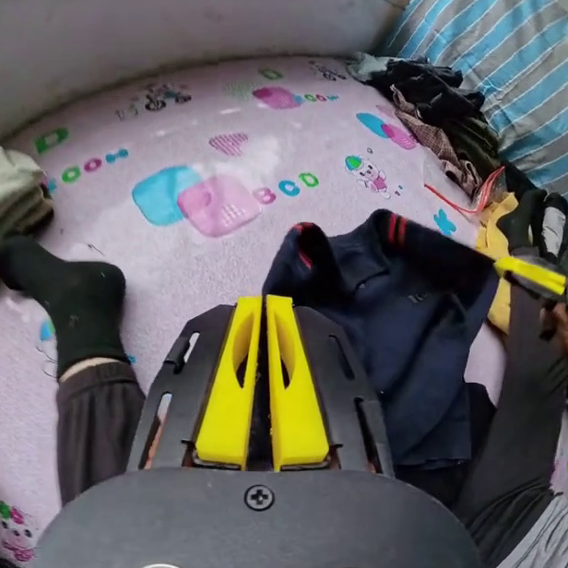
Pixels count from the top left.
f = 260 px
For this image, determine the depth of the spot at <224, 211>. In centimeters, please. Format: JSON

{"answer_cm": 55.8}

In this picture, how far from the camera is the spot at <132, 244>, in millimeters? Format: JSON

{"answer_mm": 470}

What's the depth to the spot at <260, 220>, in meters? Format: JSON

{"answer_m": 0.573}

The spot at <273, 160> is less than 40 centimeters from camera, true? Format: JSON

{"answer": false}

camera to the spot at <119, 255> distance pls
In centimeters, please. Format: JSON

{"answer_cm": 45.4}

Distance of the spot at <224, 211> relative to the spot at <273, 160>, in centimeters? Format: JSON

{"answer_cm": 23.0}

